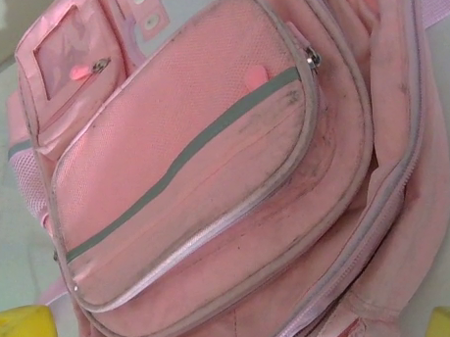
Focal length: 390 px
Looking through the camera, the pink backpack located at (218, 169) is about 8.7in away.
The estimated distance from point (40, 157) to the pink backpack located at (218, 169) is 7.8in.
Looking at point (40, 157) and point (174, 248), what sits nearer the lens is point (174, 248).
